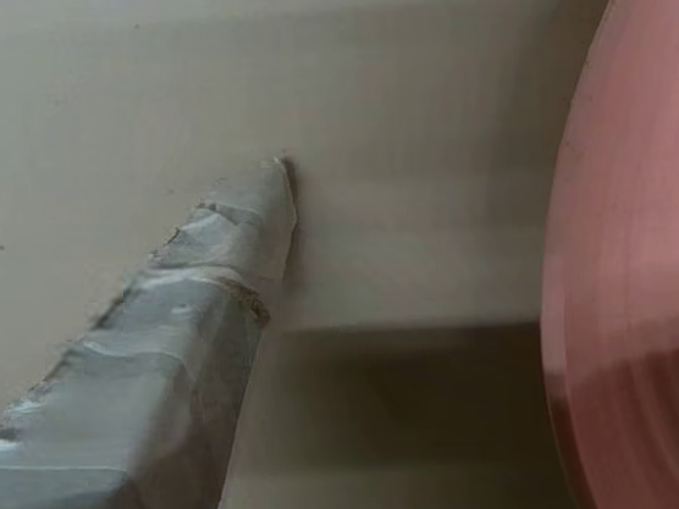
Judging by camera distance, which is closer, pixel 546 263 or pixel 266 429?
pixel 546 263

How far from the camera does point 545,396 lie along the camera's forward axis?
13.8 centimetres

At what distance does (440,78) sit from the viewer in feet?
0.395

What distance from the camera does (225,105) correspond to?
12.7 cm

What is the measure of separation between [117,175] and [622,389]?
0.088m

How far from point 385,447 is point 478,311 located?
0.106ft

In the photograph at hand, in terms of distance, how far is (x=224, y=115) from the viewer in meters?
0.128

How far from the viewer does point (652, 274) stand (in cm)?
12.2

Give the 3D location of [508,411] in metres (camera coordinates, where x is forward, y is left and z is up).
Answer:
(0.141, -0.031, -0.029)

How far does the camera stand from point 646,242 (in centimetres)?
12.0

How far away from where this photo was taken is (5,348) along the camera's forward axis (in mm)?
150

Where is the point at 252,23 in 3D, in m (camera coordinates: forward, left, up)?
(0.122, 0.012, 0.034)

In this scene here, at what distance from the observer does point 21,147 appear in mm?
135

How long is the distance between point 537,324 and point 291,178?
0.048 m

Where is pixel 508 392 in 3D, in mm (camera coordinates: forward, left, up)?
(139, -30, -25)

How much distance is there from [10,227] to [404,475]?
0.258 feet

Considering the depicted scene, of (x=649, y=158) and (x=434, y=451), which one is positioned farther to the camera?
(x=434, y=451)

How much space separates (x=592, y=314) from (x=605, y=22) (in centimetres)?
4.5

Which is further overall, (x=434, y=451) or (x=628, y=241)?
(x=434, y=451)

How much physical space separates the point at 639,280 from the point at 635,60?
0.036 metres

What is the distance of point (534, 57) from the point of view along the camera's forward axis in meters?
0.117
